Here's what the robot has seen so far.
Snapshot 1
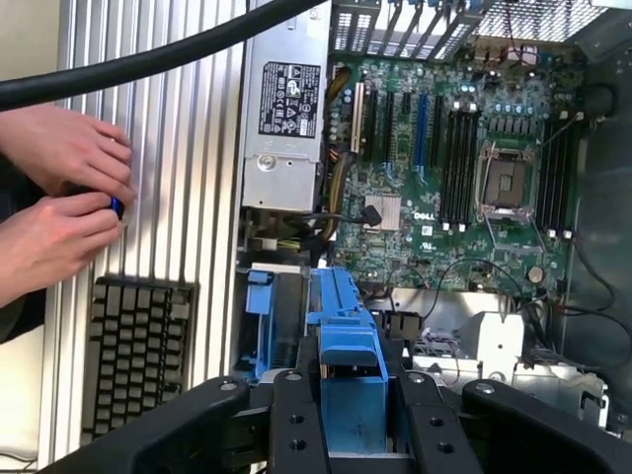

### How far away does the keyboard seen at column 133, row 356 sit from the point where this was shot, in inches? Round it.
19in

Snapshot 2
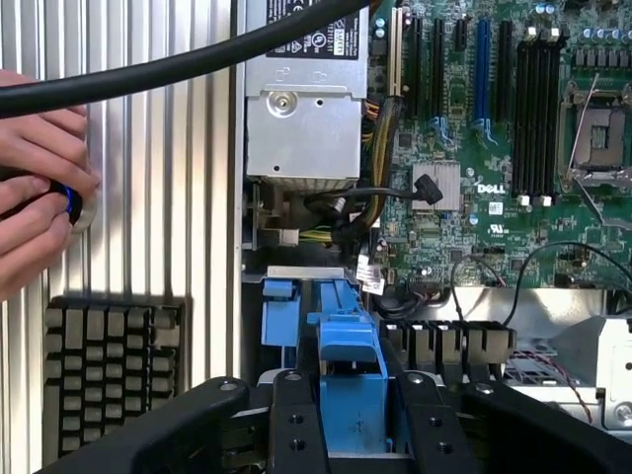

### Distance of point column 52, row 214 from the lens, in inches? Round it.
12in

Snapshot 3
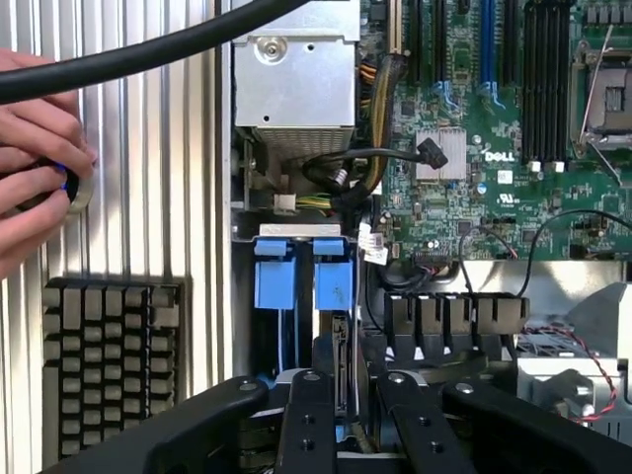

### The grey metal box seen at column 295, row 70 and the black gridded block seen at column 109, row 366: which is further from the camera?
The black gridded block

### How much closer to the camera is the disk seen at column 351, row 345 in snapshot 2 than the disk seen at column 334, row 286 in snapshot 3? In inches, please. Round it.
4in

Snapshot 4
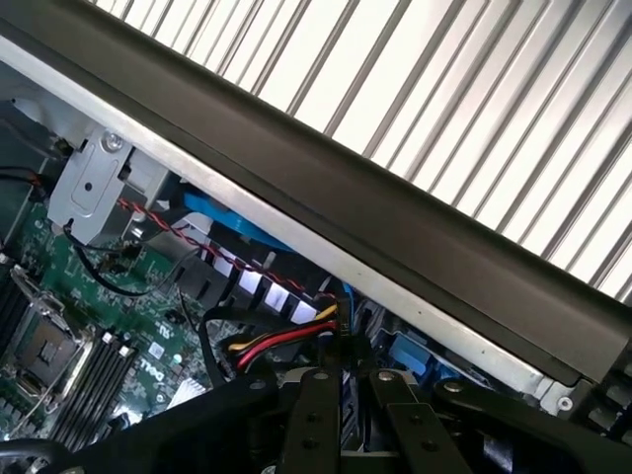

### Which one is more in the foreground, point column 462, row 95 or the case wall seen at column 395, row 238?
The case wall seen at column 395, row 238

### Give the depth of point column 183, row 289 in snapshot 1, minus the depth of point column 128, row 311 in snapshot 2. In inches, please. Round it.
6in

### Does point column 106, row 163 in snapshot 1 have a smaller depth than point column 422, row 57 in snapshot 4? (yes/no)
No

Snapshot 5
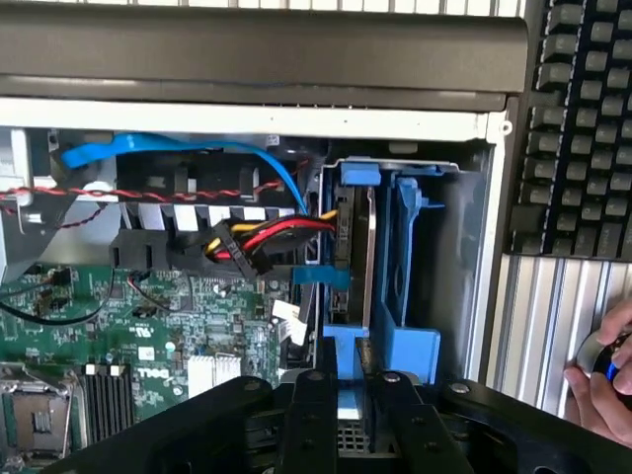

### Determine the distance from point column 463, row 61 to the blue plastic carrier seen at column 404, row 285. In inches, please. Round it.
4in

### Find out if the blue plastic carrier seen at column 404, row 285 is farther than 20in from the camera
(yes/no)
No

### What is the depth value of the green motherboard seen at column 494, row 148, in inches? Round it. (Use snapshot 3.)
14in

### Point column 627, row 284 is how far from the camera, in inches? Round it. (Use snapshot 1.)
16in

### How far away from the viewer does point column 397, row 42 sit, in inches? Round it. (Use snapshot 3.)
13in

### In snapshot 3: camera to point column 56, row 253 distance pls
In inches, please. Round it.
15in

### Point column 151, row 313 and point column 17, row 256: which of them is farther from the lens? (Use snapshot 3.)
Point column 151, row 313

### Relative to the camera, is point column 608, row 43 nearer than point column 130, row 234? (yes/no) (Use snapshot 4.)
No

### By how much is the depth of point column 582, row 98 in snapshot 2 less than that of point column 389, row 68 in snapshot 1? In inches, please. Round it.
5in

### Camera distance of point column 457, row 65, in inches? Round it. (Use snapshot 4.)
13in

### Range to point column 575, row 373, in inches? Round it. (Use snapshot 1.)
17in

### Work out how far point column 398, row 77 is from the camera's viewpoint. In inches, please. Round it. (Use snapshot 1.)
19in

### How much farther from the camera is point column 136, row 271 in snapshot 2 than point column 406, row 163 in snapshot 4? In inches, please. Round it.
2in

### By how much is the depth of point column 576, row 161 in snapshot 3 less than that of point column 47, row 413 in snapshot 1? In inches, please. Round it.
7in

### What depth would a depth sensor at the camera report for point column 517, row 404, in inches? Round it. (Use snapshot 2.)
4in

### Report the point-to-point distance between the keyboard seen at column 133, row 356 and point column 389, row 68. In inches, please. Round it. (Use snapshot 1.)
19in

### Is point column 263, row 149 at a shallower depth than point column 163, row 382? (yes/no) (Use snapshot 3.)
Yes

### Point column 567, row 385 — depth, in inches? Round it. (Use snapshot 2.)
12in

